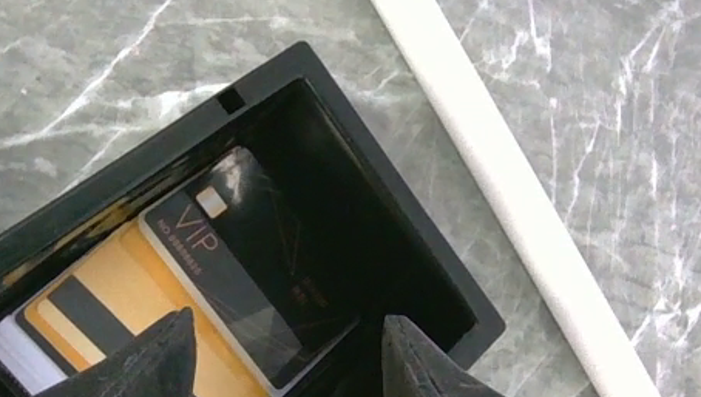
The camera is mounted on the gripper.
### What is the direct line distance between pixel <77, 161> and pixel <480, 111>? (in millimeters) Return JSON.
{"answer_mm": 177}

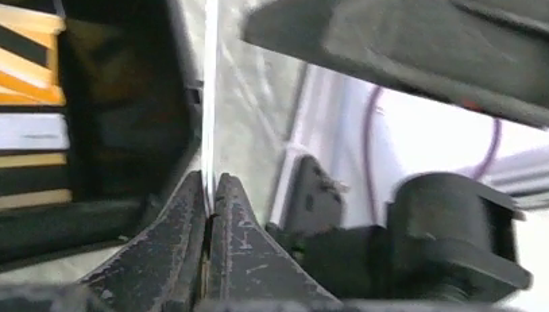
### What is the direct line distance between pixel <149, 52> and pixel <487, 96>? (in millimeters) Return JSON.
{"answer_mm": 156}

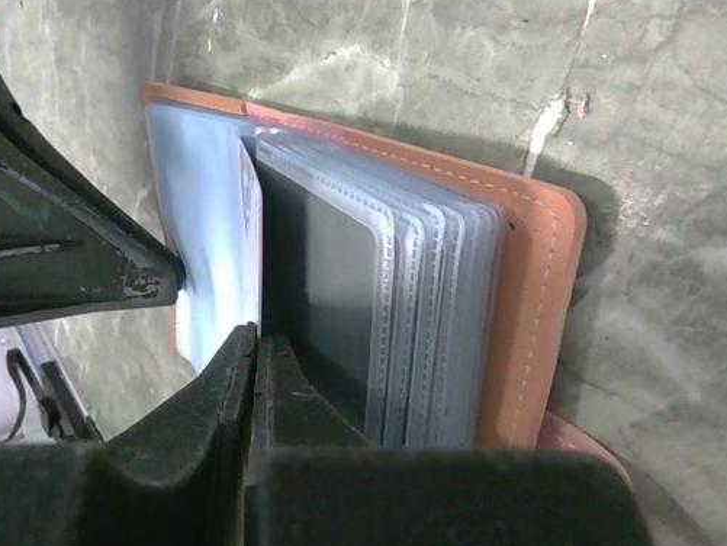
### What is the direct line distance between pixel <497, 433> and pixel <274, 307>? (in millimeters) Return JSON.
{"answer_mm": 60}

